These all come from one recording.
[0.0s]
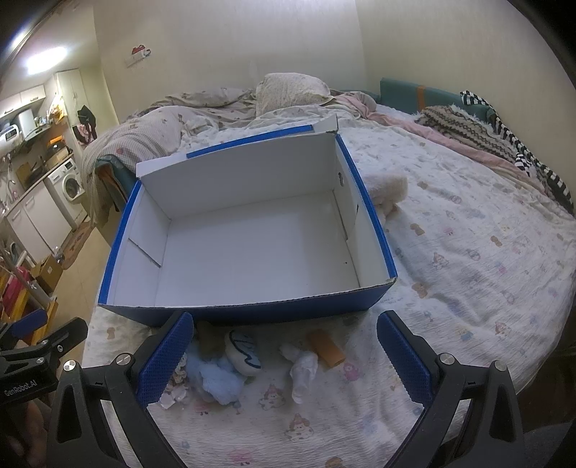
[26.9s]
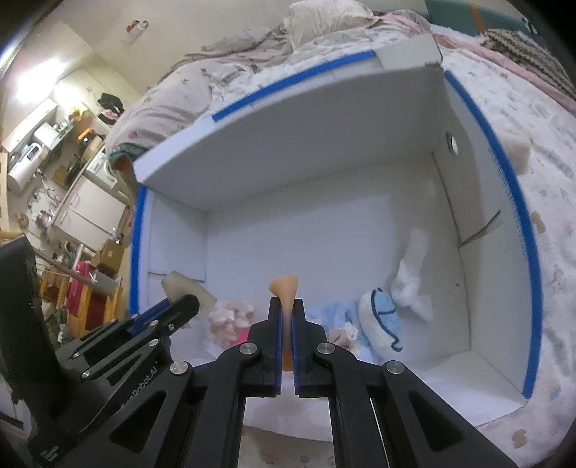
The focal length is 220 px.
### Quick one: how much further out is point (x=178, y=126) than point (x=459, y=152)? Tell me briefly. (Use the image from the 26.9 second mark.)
Roughly 38.2 cm farther from the camera.

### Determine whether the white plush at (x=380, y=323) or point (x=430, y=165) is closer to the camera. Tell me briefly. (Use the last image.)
The white plush at (x=380, y=323) is closer.

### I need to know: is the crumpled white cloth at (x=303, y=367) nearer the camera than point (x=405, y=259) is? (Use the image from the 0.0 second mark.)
Yes.

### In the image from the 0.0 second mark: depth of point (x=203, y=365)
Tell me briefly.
Approximately 21.0 cm.

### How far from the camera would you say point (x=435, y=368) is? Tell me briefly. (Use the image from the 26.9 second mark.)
Roughly 14.4 cm.

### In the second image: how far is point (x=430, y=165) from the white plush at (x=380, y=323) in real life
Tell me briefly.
The distance is about 17.7 cm.

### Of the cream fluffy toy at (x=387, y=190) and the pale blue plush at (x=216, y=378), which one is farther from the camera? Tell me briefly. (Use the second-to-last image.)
The cream fluffy toy is further away.

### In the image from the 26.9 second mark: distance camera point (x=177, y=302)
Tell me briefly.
The camera is 15.2 cm from point (x=177, y=302).

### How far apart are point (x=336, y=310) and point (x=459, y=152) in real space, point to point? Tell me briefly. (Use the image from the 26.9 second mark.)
Estimated: 18.1 cm.

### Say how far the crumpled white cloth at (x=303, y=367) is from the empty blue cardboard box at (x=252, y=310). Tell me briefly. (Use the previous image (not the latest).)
approx 8.6 cm

